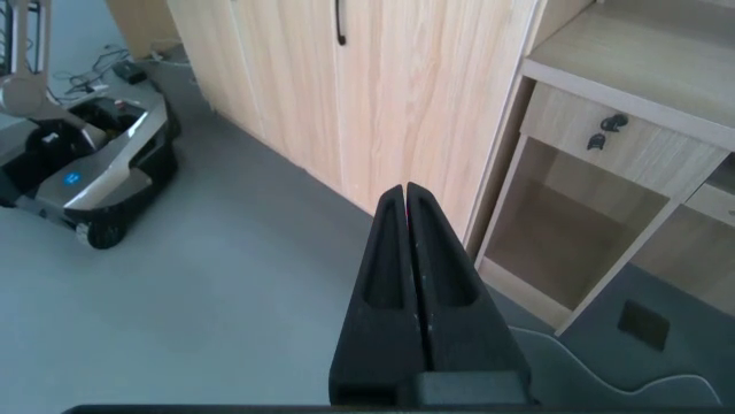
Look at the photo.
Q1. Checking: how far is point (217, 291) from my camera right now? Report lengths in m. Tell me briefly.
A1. The distance from the camera to point (217, 291) is 1.063 metres.

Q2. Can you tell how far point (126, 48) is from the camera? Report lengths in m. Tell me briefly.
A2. Seen from the camera, point (126, 48) lies at a depth of 1.705 metres.

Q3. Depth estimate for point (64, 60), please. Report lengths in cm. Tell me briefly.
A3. Looking through the camera, point (64, 60) is about 167.7 centimetres away.

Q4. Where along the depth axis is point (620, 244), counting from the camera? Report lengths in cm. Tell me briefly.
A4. The range from the camera to point (620, 244) is 87.1 centimetres.

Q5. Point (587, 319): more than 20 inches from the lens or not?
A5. yes

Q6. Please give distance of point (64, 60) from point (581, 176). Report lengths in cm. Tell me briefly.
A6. The direct distance between point (64, 60) and point (581, 176) works out to 206.2 centimetres.

